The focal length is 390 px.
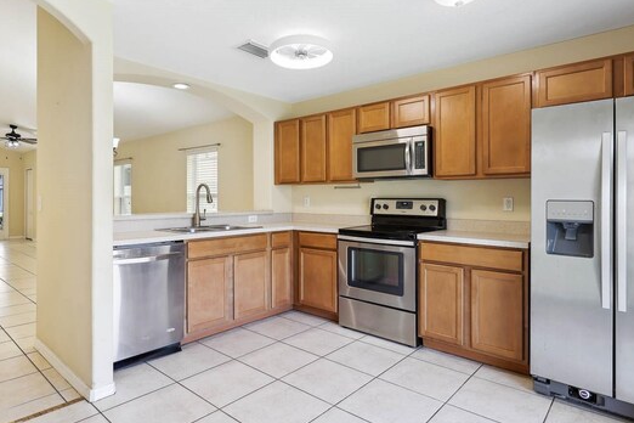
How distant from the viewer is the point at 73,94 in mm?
2403

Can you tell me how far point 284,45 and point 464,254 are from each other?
198cm

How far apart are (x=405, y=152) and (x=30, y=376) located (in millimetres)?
3277

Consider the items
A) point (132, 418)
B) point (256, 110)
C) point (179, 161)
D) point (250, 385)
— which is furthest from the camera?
point (179, 161)

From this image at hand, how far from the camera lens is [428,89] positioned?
3.63 meters

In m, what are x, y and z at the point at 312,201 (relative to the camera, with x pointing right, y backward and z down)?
(-0.06, -4.65, -0.13)

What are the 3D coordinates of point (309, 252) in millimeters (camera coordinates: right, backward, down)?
(-85, -3914, 407)

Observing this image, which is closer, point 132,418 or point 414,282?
point 132,418

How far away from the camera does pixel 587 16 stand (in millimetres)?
2529

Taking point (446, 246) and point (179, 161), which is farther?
point (179, 161)

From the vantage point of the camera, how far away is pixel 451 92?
10.5ft

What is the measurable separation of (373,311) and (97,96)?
2640mm

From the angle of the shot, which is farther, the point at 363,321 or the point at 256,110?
the point at 256,110

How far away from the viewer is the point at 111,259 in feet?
7.61

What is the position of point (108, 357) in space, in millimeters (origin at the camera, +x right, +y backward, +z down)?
(-1270, -2330, 888)

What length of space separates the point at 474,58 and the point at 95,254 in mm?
3237

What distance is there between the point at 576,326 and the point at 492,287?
0.54 metres

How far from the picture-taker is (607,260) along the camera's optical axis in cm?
219

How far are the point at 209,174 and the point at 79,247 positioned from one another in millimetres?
3968

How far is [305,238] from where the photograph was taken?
3938 millimetres

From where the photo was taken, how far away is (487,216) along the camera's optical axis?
11.0 ft

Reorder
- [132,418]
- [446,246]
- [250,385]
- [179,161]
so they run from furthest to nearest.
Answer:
1. [179,161]
2. [446,246]
3. [250,385]
4. [132,418]

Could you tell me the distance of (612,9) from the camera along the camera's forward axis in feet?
8.01
